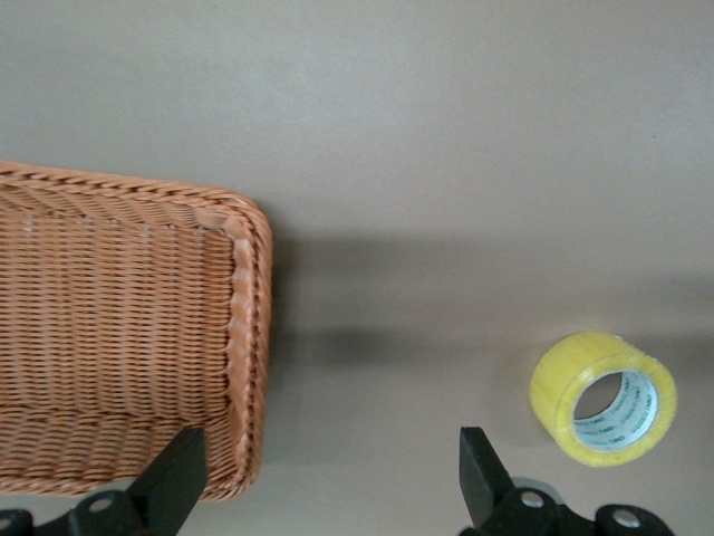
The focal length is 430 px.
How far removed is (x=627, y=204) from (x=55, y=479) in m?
0.506

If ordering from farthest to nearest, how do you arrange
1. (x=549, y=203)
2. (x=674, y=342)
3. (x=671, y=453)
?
(x=671, y=453)
(x=674, y=342)
(x=549, y=203)

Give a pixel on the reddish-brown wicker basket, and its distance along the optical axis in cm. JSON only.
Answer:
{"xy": [123, 336], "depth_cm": 35.3}

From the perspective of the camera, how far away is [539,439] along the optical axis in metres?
0.418

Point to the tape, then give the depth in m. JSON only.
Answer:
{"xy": [604, 398], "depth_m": 0.415}

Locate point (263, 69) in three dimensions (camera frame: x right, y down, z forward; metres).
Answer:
(-0.072, -0.151, 0.319)

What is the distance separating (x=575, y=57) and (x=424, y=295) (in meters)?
0.222

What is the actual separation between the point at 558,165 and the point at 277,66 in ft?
0.777

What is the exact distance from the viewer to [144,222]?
1.085 ft

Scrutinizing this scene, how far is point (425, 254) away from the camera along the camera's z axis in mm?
363

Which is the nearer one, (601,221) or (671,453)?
(601,221)

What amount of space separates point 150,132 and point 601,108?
1.165 ft

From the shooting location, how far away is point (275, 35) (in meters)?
0.314

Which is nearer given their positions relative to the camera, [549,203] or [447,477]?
[549,203]

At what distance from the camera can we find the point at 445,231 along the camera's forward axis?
360mm

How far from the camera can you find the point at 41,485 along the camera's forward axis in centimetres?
31.7

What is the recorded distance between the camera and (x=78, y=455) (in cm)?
33.9

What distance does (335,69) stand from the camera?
1.060 ft

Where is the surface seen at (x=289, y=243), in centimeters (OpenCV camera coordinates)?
(-5.8, -2.3, 35.1)
